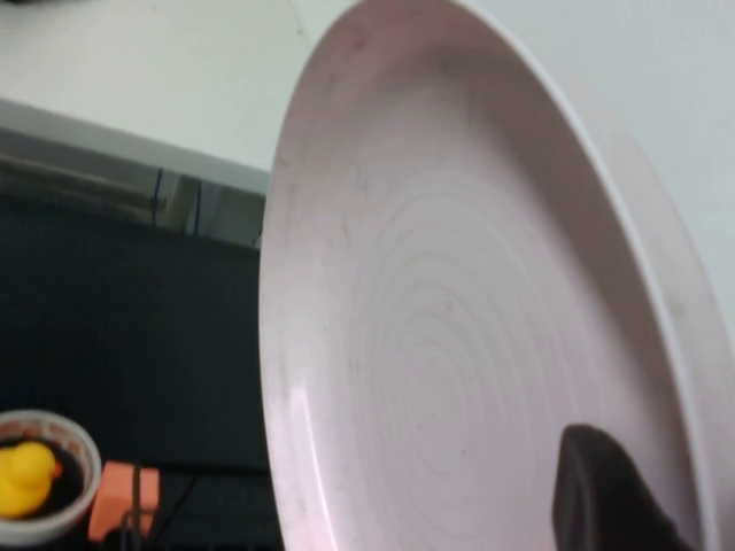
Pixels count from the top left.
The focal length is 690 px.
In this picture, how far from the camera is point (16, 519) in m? 0.445 metres
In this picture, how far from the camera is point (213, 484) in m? 0.528 metres
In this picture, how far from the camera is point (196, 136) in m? 0.795 metres
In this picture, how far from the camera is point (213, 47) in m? 0.962 metres
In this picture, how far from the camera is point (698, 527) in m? 0.107 metres
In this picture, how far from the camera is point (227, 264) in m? 0.727 metres
